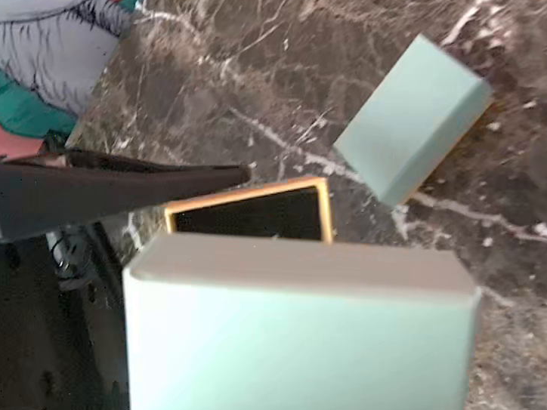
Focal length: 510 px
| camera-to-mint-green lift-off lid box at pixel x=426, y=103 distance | 27.8 cm |
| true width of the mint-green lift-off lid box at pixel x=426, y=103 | 5.4 cm |
